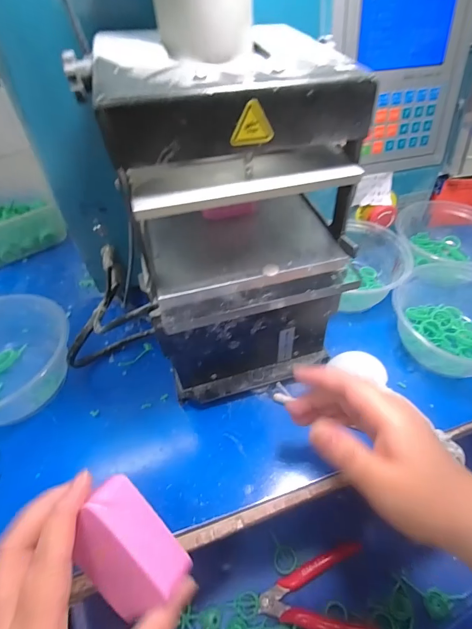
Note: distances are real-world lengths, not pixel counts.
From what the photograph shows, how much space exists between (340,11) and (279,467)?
16.30 inches

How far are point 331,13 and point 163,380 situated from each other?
1.252 ft

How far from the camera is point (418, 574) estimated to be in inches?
13.63

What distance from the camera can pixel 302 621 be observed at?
333 mm

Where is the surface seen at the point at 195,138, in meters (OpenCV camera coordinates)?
(-0.019, -0.088, 0.176)

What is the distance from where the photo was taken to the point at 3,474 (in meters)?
0.32

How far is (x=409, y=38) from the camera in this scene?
1.076 ft

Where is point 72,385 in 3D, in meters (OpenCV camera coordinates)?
(-0.165, 0.073, 0.385)

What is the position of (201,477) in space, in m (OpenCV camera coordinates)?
(-0.026, 0.139, 0.306)

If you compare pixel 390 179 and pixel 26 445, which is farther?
pixel 390 179

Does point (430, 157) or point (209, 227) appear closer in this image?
point (209, 227)

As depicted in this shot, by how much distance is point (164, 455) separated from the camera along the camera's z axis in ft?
1.06

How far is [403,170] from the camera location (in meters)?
0.41

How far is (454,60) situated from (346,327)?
31.2 cm

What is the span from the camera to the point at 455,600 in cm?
32.5

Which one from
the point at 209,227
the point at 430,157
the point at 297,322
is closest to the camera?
the point at 209,227

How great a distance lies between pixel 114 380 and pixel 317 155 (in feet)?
0.97

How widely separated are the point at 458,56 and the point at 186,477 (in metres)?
0.50

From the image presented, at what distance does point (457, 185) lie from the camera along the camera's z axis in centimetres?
47.0

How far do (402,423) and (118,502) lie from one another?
169 mm

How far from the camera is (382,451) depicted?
7.87 inches

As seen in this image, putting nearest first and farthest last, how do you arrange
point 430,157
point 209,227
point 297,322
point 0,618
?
point 0,618 < point 209,227 < point 297,322 < point 430,157

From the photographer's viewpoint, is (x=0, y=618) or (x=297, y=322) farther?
(x=297, y=322)
